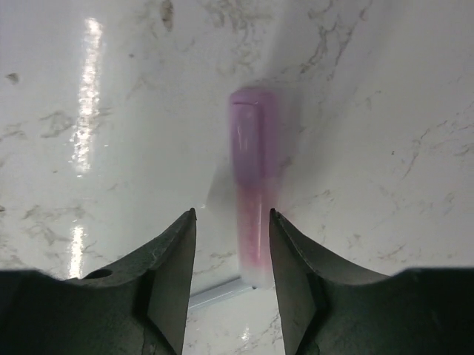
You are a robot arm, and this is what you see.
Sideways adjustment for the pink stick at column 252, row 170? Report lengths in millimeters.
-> 11 millimeters right
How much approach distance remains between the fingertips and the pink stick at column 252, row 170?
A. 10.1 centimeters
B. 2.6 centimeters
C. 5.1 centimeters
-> B
